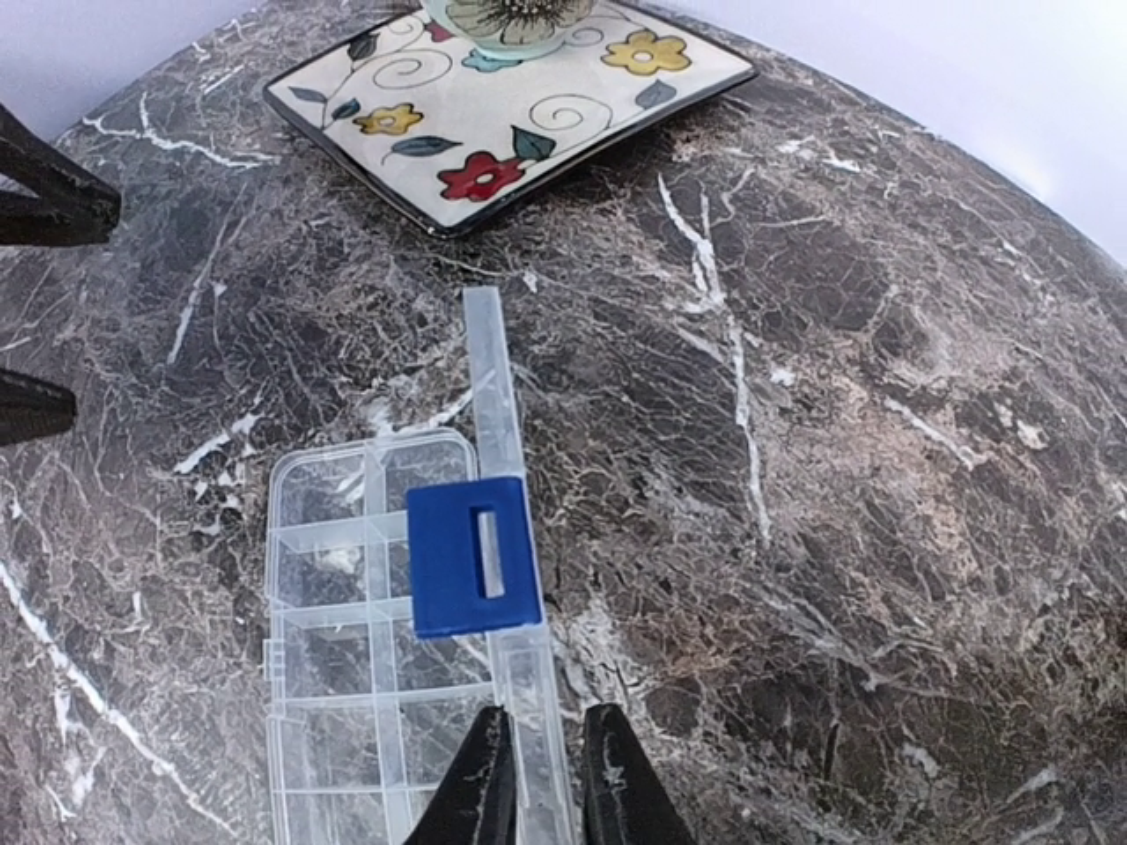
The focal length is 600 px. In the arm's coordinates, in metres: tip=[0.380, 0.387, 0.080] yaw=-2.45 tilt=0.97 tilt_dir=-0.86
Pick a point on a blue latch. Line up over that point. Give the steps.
Blue latch: at (478, 555)
Spot straight below the gripper: (559, 733)
Error right in the image ≈ -0.010 m
Error up in the image ≈ 0.027 m
Image right, in the arm's axes = (cos(yaw), sin(yaw)) = (cos(-2.45), sin(-2.45)) = (-0.770, -0.638)
Image up, in the arm's axes = (-sin(yaw), cos(yaw)) = (0.638, -0.770)
Move = error right · image right + error up · image up = -0.010 · (-0.770, -0.638) + 0.027 · (0.638, -0.770) = (0.025, -0.014) m
New position = tip + move = (0.380, 0.387) + (0.025, -0.014) = (0.405, 0.373) m
Distance to move = √(0.025² + (-0.014)²) = 0.029 m
Lined up before the move (within 0.02 m)? 0.029 ≥ 0.02, so no
